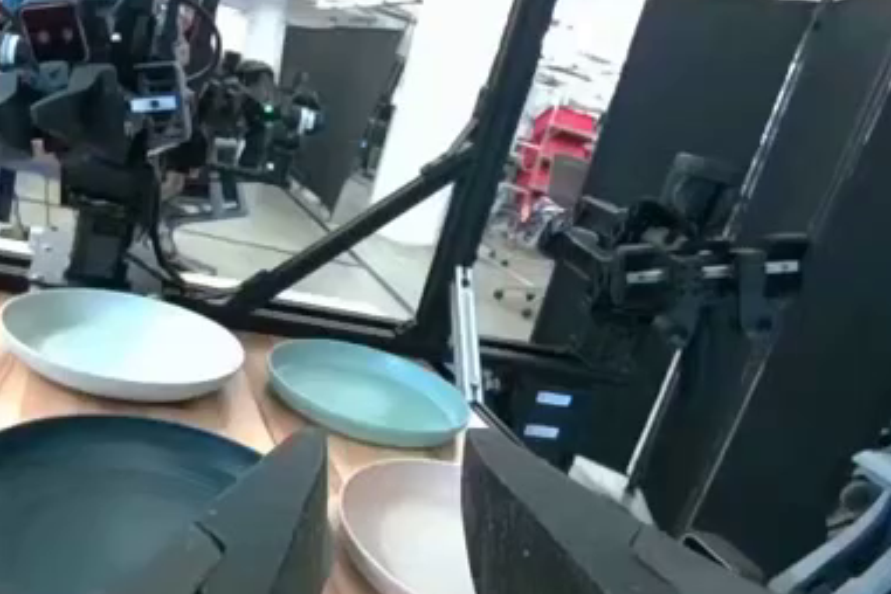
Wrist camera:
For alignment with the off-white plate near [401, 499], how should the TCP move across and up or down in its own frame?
0.034 metres to the right; 0.232 metres down
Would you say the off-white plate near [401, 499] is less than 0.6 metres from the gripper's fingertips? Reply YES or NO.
YES
